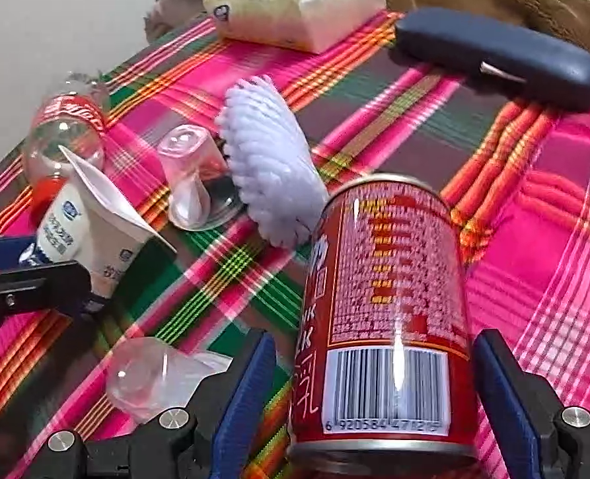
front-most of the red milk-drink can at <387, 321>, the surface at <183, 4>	The red milk-drink can at <387, 321>
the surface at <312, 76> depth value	0.269 m
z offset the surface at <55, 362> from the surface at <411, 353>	0.086 m
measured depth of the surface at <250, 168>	0.182 m
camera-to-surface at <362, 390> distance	0.087 m
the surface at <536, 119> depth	0.190 m
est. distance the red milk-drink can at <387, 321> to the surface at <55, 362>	0.174 m
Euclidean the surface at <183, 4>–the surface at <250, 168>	0.609 m
